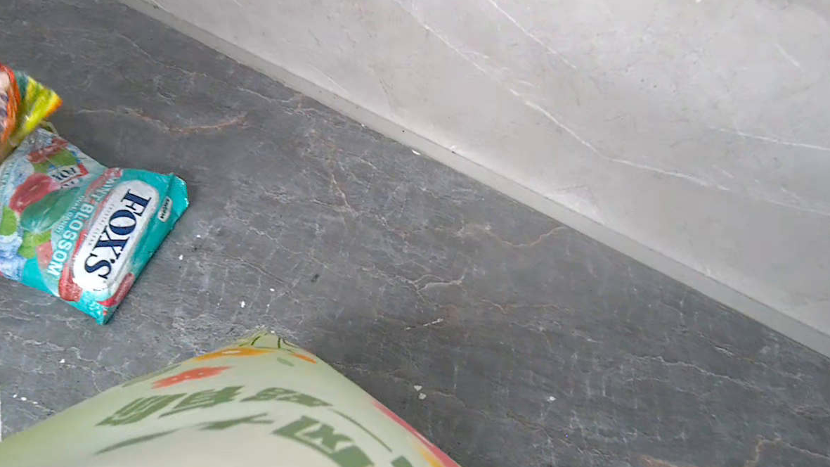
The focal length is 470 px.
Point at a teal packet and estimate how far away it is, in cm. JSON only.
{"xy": [66, 227], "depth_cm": 37.7}
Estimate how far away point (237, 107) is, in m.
0.489
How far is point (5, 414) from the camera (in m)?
0.349
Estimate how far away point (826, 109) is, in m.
0.312
